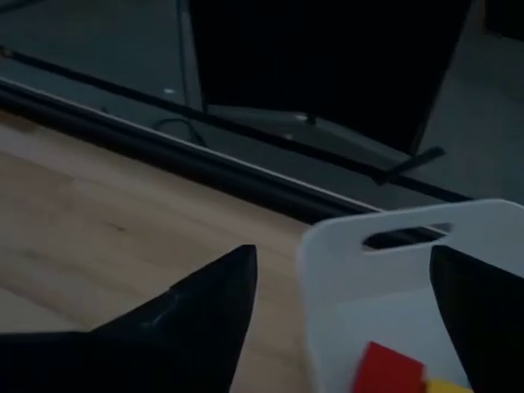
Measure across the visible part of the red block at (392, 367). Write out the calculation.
Actual size ≈ 3.4 cm
Edges: (358, 367), (424, 367)
Apparent size = 424 - 358 = 66 px
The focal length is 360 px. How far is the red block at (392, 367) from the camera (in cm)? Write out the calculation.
Depth = focal length × actual size / apparent size = 360 × 3.4 / 66 = 18.5 cm
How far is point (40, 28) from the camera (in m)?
2.20
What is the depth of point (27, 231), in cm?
24.7
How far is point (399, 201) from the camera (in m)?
1.47
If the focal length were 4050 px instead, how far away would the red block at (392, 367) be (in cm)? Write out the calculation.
Depth = focal length × actual size / apparent size = 4050 × 3.4 / 66 = 208.6 cm
